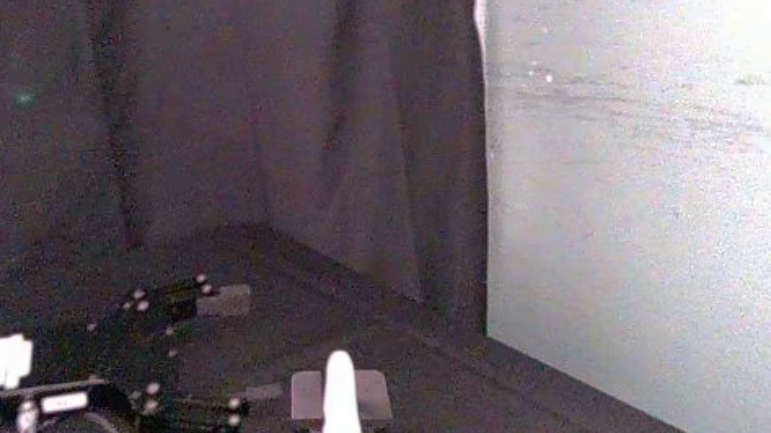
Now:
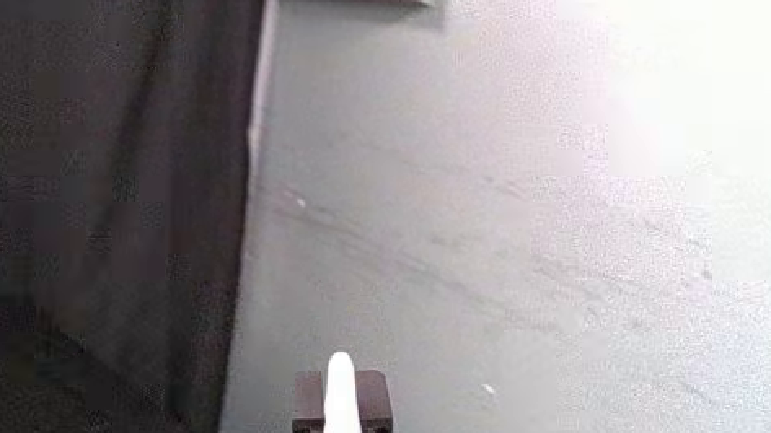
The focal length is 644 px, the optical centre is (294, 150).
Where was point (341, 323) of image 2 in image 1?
[621, 210]
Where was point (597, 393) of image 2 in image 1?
out of view
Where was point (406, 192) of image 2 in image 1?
[693, 31]
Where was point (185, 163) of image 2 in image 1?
[406, 59]
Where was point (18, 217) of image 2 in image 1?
[247, 141]
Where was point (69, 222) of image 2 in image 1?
[297, 140]
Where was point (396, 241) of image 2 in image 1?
[687, 95]
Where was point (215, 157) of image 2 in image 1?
[440, 46]
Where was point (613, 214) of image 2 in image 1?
out of view
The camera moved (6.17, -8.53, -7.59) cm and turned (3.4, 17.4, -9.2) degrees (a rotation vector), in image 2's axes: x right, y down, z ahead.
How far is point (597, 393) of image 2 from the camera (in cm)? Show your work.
Same point in image 1: out of view, so can't triangulate
Estimated depth ≈ 69.1 cm
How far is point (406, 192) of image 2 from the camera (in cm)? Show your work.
Same point in image 1: (693, 31)
Lens distortion: small
Without the rotation = (693, 31) rotated by (-3.4, -17.4, 9.2) degrees = (467, 125)
Shift in y = 125 − 192 = -67 px
Pixels from centre = 125 − 150 = -25 px
Depth = (focal length × move down − pixels from centre × move ahead) / shift = (644 × (-8.53) − (-25) × (-7.59)) / (-67) = (-5493.32 − 189.75) / (-67) = -5683.07 / (-67) = 84.8 cm
